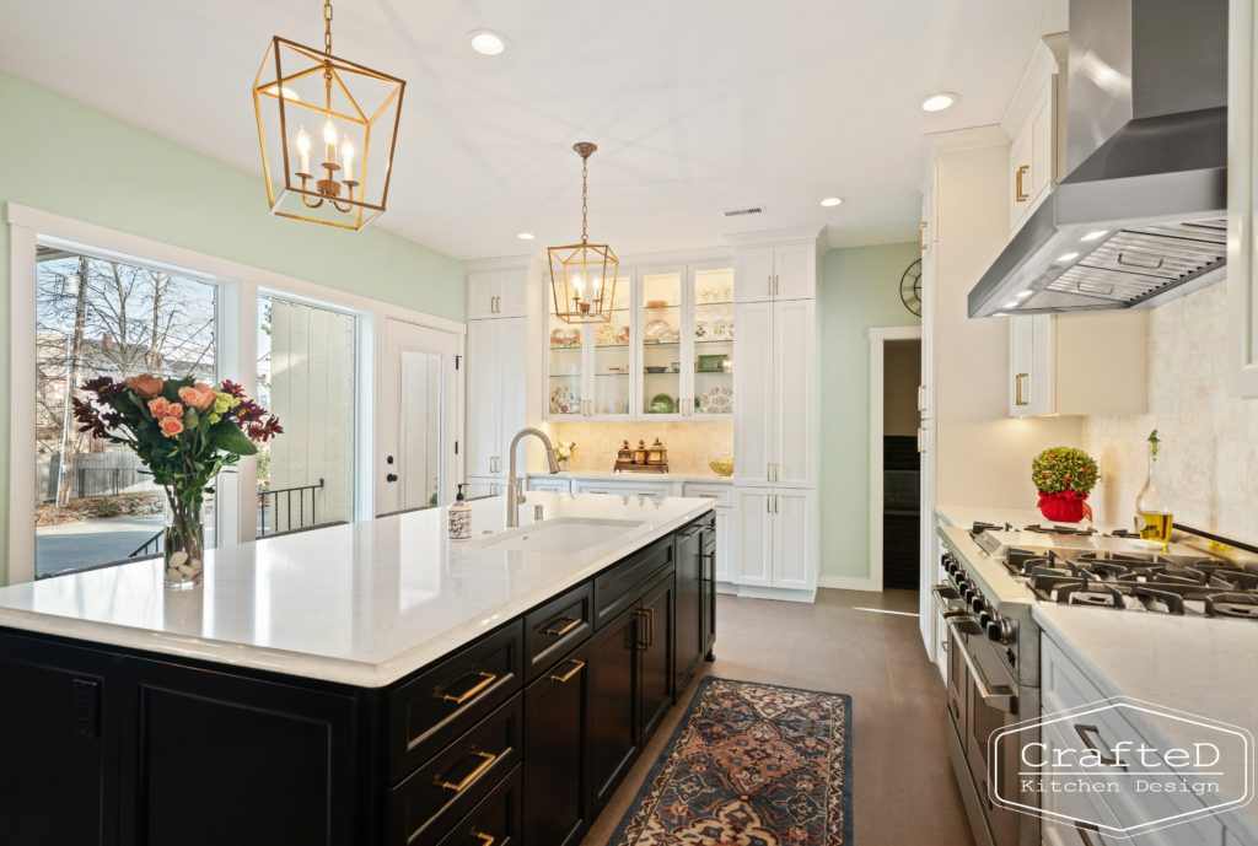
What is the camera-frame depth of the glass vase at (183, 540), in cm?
161.6
